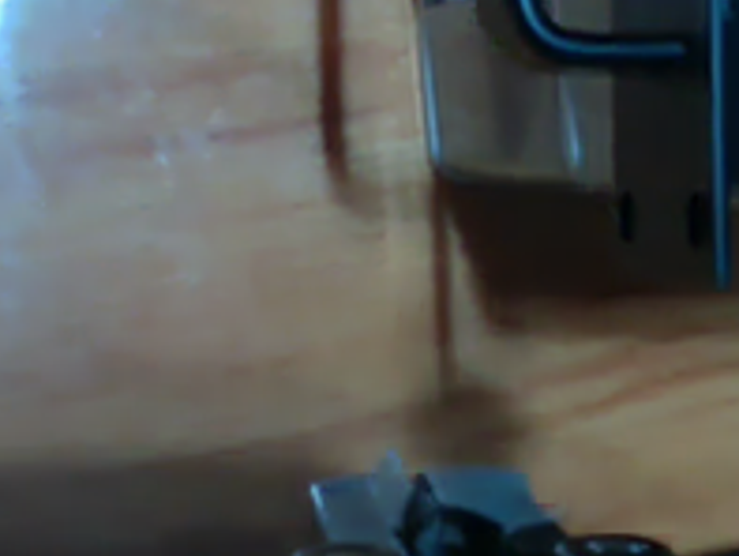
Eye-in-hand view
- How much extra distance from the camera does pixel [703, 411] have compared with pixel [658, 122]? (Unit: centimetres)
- 17.9 centimeters.
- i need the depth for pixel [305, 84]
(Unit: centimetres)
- I'd say 42.4 centimeters.
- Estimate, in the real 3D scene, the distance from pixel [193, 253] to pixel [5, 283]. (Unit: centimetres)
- Looks like 4.7 centimeters.
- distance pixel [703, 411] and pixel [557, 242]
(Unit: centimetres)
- About 5.8 centimeters.
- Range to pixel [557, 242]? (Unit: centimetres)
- Looks like 44.2 centimeters.
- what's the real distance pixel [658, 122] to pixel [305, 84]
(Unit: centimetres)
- About 16.2 centimeters apart.
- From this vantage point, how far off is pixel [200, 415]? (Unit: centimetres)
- About 42.3 centimeters.
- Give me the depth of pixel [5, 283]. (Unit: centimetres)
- Roughly 40.9 centimeters.
